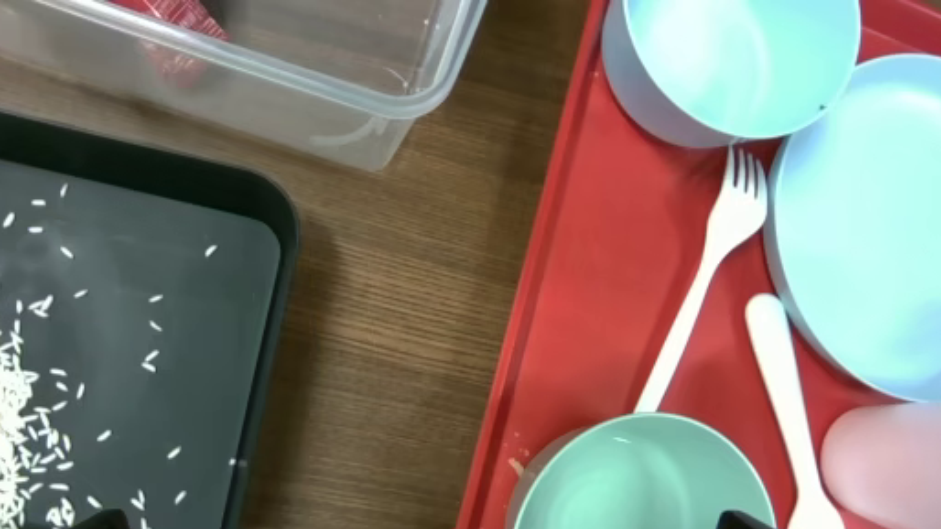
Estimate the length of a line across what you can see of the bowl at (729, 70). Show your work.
Actual size: about 10.9 cm
Opposite edges: (606, 74), (850, 74)
Apparent size = 850 - 606 = 244 px
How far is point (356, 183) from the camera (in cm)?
28.1
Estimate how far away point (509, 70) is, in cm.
29.7
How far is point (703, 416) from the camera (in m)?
0.302
